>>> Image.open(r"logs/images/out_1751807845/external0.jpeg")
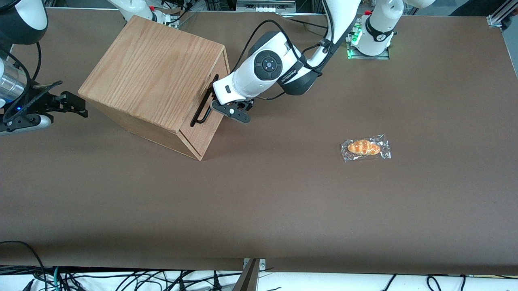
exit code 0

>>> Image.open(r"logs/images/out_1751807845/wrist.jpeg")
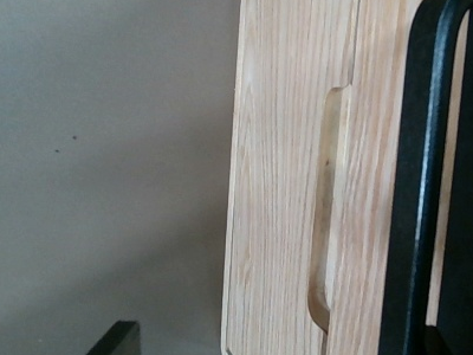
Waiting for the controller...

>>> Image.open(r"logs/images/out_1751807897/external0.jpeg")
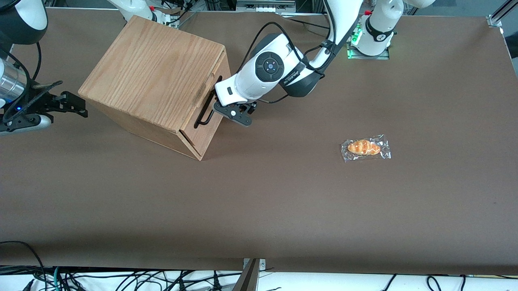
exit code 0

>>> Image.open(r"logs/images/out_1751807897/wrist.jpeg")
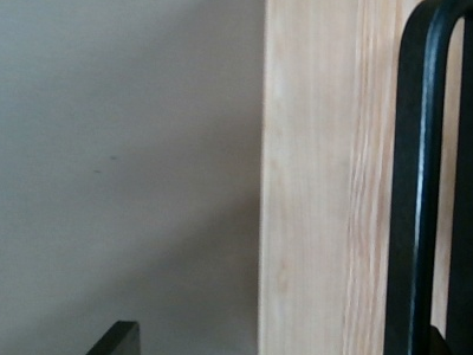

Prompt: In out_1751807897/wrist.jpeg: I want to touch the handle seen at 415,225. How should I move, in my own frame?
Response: right: 41 mm, up: 42 mm, back: 37 mm

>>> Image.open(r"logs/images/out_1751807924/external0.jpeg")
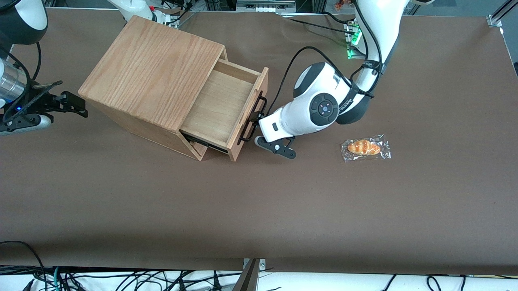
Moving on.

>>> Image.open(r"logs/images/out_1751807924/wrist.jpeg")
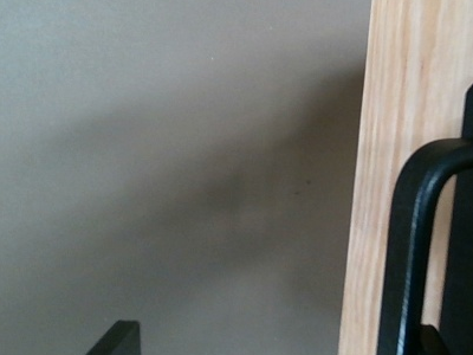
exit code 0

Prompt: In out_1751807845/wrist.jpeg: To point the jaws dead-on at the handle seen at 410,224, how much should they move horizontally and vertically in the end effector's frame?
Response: right: 40 mm, up: 41 mm

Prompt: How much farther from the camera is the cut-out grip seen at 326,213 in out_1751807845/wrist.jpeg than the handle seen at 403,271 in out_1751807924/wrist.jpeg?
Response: 98 mm

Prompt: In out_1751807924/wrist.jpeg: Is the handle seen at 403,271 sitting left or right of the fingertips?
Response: right

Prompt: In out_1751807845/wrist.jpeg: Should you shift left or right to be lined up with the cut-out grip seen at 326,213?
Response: right

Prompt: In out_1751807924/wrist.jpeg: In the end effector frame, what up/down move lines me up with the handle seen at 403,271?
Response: up: 25 mm

